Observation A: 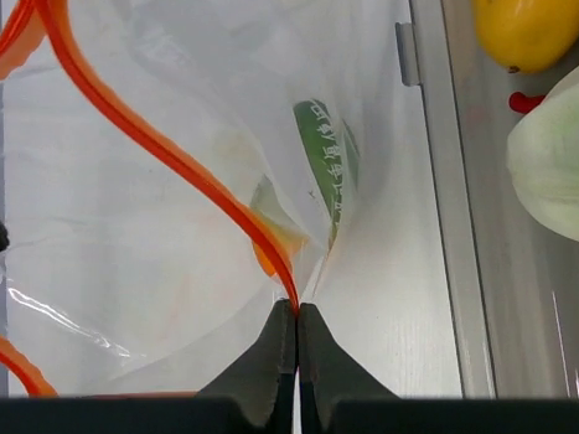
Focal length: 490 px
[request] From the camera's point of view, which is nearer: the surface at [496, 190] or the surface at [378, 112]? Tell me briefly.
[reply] The nearer one is the surface at [496, 190].
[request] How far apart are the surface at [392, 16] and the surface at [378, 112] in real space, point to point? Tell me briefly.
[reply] Best guess: 7.0 centimetres.
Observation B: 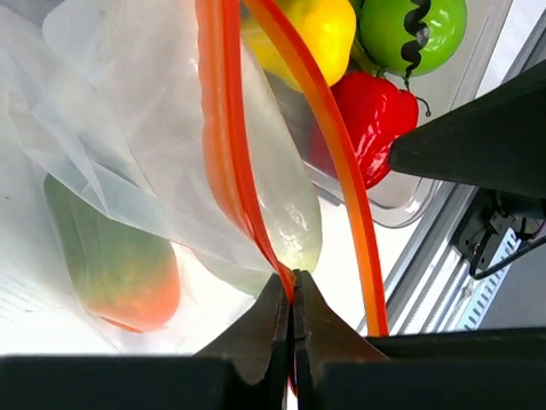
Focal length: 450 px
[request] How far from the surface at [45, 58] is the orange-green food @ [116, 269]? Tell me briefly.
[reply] I get 13.9 centimetres.
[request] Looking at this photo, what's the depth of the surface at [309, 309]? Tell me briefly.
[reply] Approximately 10.4 centimetres.
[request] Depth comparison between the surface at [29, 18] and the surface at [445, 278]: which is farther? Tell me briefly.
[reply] The surface at [445, 278] is further.
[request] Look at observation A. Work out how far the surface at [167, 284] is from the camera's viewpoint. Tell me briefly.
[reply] It's about 48.8 centimetres away.
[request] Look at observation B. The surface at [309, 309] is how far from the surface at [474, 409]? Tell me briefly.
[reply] 7.5 centimetres
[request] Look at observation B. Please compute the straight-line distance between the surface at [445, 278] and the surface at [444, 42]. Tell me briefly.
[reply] The distance is about 27.1 centimetres.
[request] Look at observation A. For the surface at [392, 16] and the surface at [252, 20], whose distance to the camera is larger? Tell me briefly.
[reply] The surface at [252, 20], I'd say.
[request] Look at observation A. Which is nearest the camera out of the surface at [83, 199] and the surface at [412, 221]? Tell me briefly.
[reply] It looks like the surface at [412, 221] is nearer.
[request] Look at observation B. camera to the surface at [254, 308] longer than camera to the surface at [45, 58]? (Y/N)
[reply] N
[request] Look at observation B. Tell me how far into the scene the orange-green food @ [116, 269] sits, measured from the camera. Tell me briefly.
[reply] Looks like 30.6 centimetres.
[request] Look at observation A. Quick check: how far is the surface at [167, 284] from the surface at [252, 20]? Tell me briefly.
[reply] The distance is about 26.0 centimetres.
